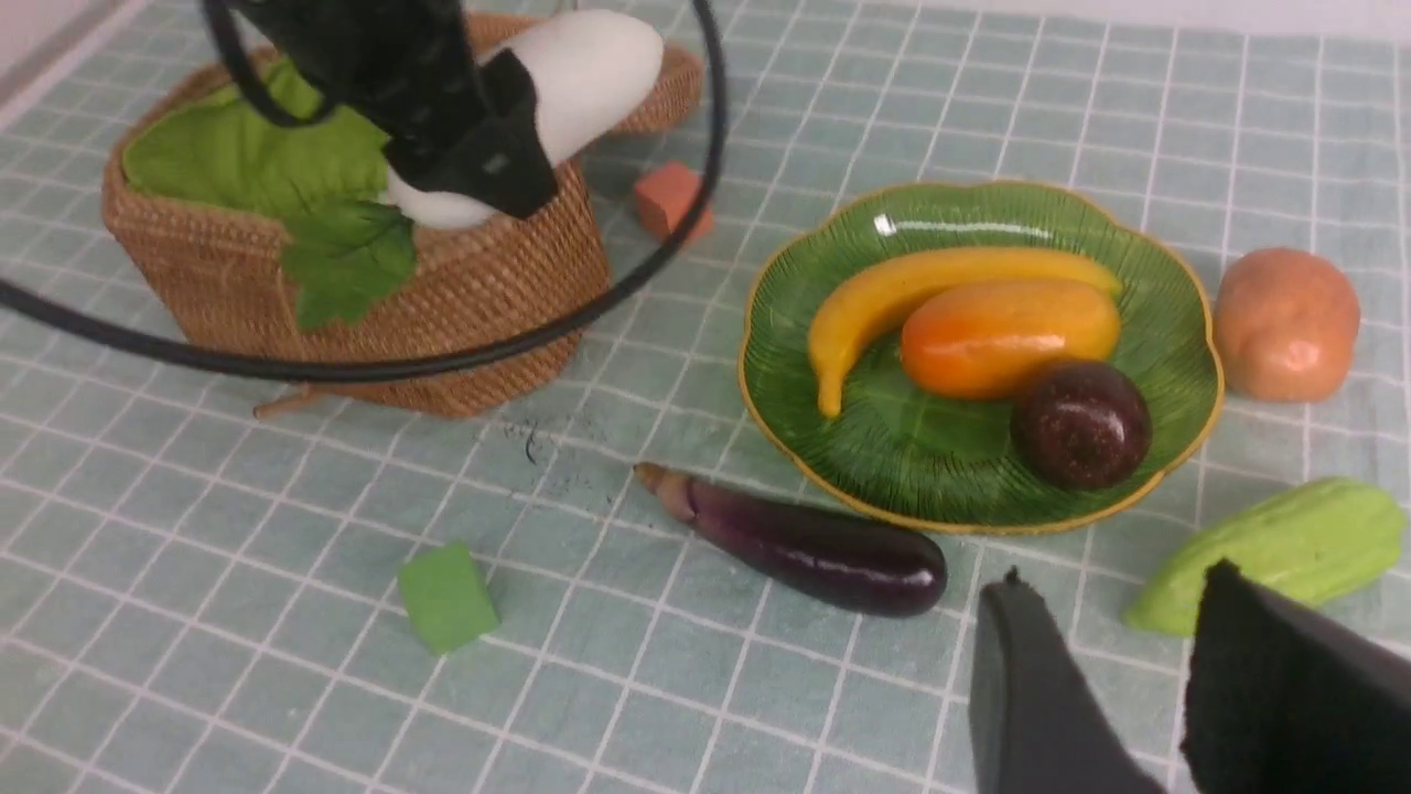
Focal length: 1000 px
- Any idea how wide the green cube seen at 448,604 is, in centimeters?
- Roughly 4 cm
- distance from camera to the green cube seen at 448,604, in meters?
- Roughly 0.49 m
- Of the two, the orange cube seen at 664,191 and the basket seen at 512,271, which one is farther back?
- The orange cube
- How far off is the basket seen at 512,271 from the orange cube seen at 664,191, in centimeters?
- Roughly 15 cm
